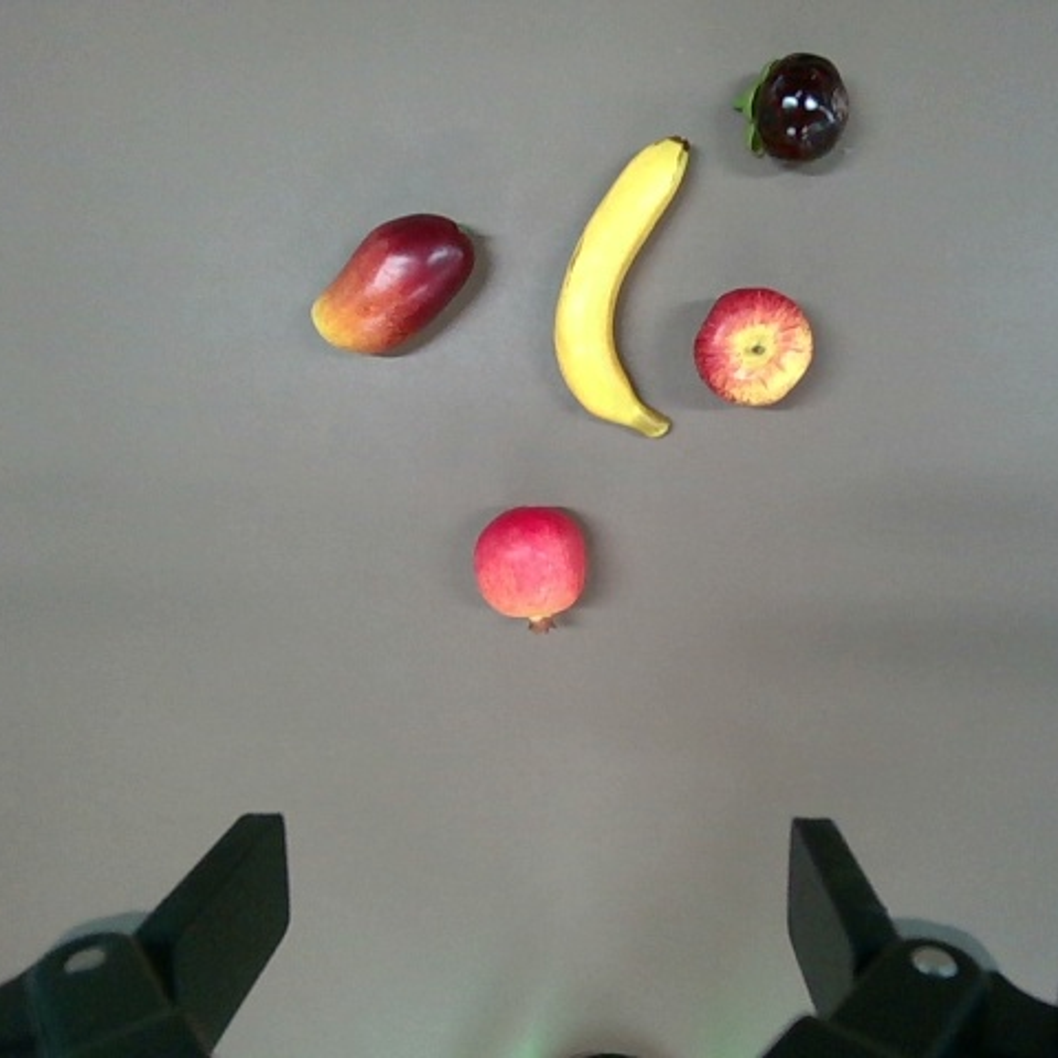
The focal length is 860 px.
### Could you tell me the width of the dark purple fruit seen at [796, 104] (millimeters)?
58 mm.

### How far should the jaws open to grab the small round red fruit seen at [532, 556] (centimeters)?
7.7 cm.

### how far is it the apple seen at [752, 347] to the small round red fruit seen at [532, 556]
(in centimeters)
19.4 cm.

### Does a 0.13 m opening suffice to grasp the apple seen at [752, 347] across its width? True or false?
True.

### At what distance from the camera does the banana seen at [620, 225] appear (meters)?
0.545 m.

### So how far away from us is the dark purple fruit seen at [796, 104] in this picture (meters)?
0.506 m.

